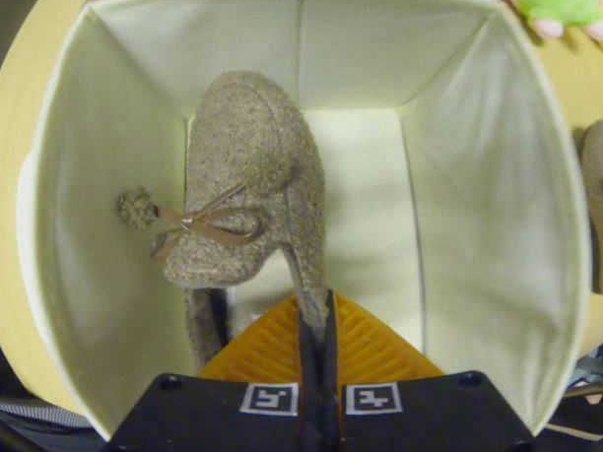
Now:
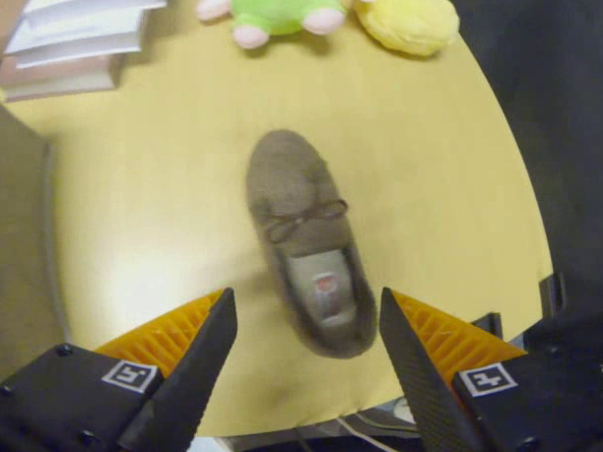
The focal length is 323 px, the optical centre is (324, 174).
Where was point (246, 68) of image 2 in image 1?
[539, 54]
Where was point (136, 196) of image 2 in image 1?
hidden
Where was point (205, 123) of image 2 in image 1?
hidden
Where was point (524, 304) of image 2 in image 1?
out of view
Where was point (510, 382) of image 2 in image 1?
on the gripper
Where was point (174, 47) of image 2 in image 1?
hidden
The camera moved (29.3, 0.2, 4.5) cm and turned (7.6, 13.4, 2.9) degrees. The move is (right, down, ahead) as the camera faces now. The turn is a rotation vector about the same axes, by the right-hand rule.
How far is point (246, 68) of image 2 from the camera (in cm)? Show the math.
Match in image 1: (539, 54)
Lens distortion: too large to triangulate
Estimated depth: about 37.5 cm
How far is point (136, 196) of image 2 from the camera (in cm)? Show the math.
Match in image 1: hidden, so can't triangulate
Estimated depth: about 26.6 cm
